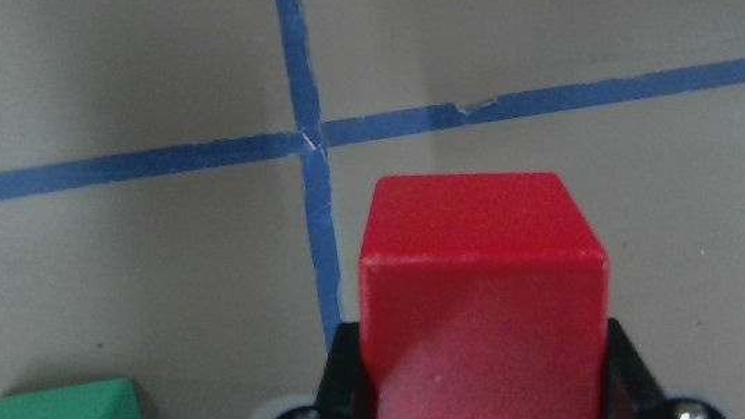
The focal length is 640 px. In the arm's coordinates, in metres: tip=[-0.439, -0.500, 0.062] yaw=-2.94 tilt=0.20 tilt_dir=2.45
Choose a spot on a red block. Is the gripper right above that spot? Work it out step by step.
Red block: at (484, 264)
Spot straight below the gripper: (474, 354)
Offset right in the picture ≈ -0.001 m
Offset up in the picture ≈ 0.034 m
Picture right, in the arm's axes = (cos(yaw), sin(yaw)) = (cos(-2.94), sin(-2.94)) = (-0.980, -0.200)
Picture up, in the arm's axes = (-sin(yaw), cos(yaw)) = (0.200, -0.980)
Move = offset right * picture right + offset up * picture up = -0.001 * (-0.980, -0.200) + 0.034 * (0.200, -0.980) = (0.008, -0.033) m
Target = tip + move = (-0.439, -0.500) + (0.008, -0.033) = (-0.431, -0.533) m
Length of the move = sqrt(0.008^2 + (-0.033)^2) = 0.034 m
Lined up (within 0.02 m)? 0.034 >= 0.02, so no
